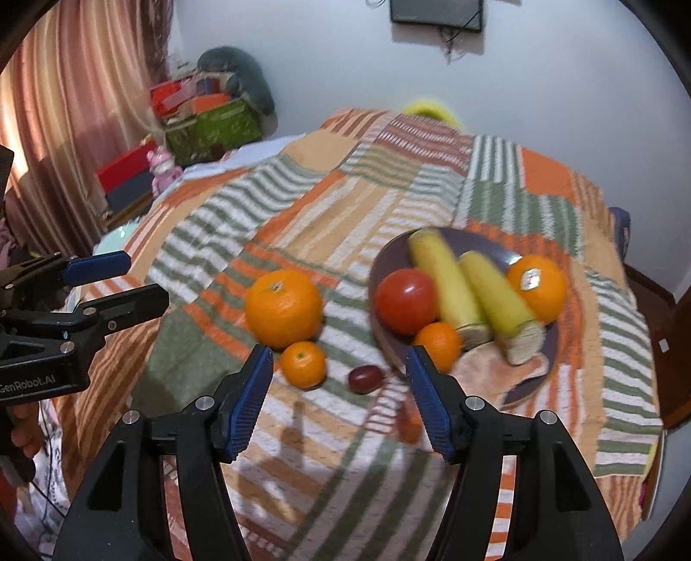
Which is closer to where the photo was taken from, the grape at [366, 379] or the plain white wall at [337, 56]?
grape
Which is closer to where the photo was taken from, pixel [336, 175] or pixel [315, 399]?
pixel [315, 399]
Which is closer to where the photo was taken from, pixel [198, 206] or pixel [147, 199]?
pixel [198, 206]
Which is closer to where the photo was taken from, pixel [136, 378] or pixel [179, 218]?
pixel [136, 378]
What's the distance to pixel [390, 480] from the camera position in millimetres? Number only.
136
